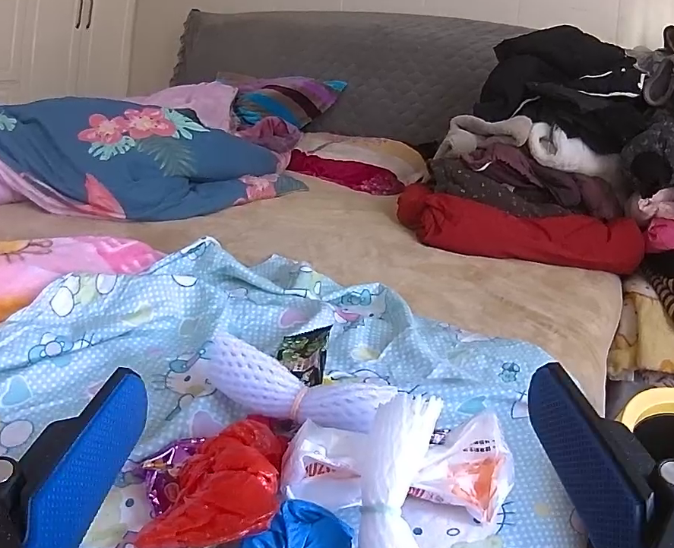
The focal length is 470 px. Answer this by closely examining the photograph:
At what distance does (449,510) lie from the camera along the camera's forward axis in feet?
0.98

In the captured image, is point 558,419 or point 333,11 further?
point 333,11

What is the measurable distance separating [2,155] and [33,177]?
4.26 inches

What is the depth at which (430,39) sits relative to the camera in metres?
1.54

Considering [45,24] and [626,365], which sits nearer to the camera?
[626,365]

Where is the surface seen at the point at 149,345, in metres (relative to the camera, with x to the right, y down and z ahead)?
(-0.190, 0.074, 0.446)

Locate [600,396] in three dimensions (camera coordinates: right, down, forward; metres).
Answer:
(0.343, 0.164, 0.528)

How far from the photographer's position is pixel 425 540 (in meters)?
0.27

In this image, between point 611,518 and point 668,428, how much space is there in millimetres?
450

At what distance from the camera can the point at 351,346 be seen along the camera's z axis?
19.28 inches

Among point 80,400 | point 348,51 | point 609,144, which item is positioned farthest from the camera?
point 348,51

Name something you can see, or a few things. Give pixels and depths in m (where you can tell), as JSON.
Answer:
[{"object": "crumpled red plastic bag", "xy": [215, 483], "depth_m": 0.222}, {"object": "blue wad", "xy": [299, 544], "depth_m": 0.228}, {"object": "tied white foam net", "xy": [392, 503]}, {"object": "small dark packet", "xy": [306, 358], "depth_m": 0.415}, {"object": "white-and-orange wrapper", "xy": [466, 468], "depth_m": 0.289}]

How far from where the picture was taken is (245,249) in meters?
0.80

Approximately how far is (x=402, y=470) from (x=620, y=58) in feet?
4.42

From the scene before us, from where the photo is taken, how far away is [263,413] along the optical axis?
337 mm

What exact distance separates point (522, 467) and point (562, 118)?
2.933ft

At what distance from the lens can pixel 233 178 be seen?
105.9 centimetres

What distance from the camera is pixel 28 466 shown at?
0.07 m
